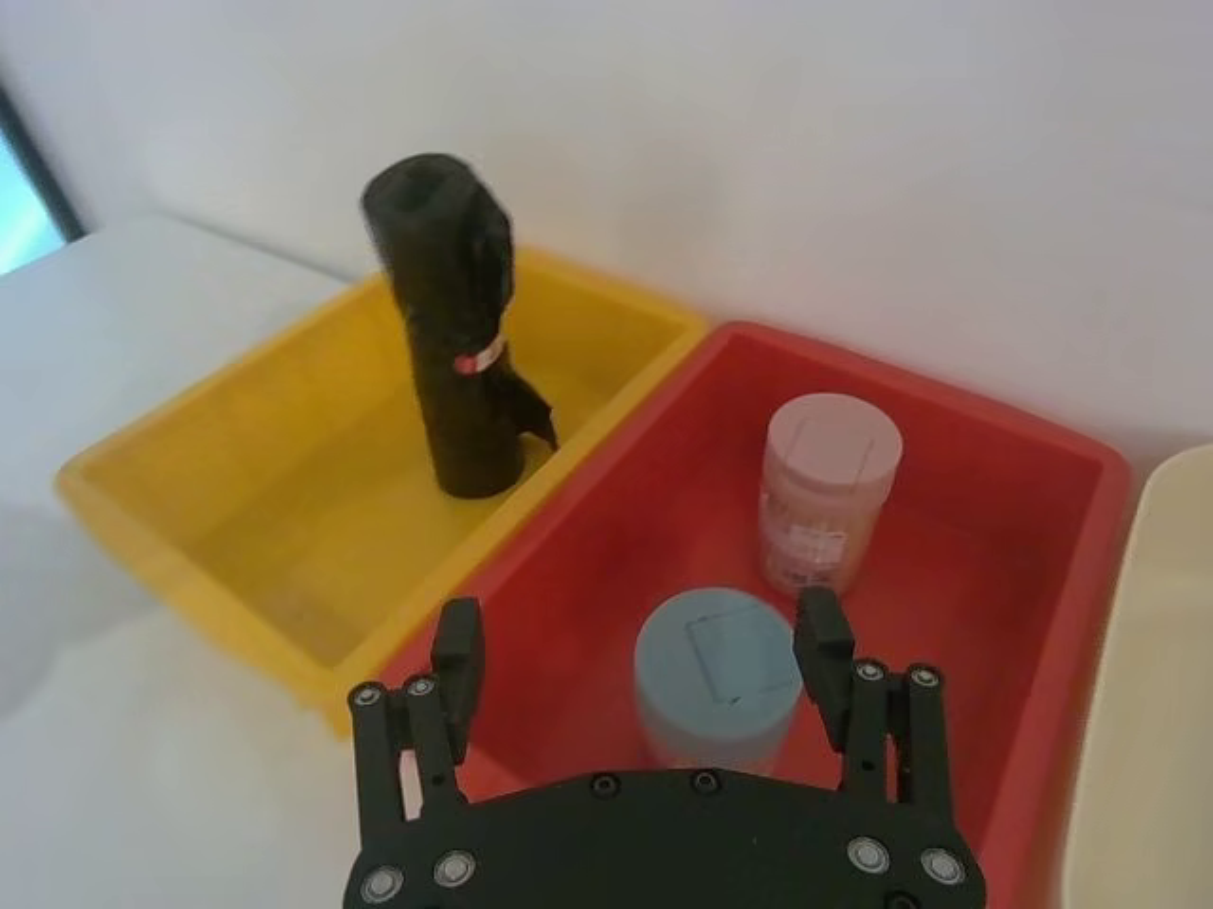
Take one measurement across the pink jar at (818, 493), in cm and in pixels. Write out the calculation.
Physical size ≈ 4.5 cm
Opposite edges: (761, 486), (883, 502)
Size in pixels = √((883 - 761)² + (502 - 486)²) = 123 px
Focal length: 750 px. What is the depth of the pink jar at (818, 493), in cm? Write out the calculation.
Distance = focal length · physical size / size in pixels = 750 · 4.5 / 123 = 27.4 cm
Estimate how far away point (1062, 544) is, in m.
0.293
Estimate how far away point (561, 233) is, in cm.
40.8
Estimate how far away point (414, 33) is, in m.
0.375
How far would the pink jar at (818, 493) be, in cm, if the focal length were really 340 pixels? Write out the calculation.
Distance = focal length · physical size / size in pixels = 340 · 4.5 / 123 = 12.4 cm
